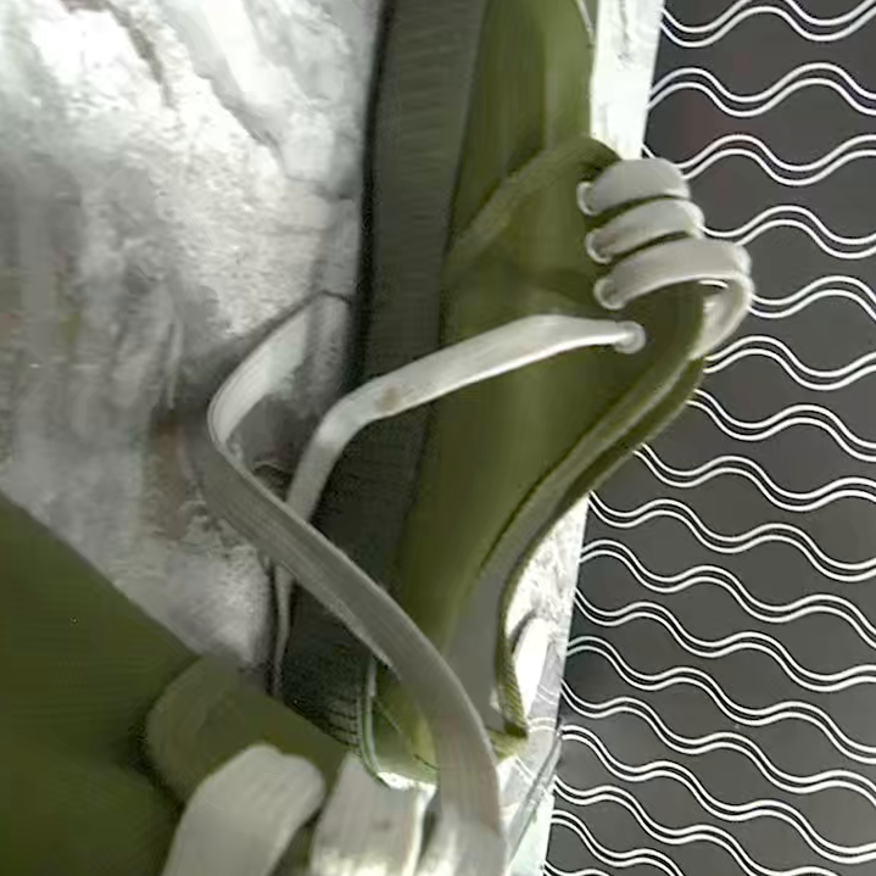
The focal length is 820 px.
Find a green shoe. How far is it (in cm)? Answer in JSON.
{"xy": [561, 296], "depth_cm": 20.8}
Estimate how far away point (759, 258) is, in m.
0.585
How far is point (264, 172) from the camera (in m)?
0.189
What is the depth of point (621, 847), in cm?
74.4
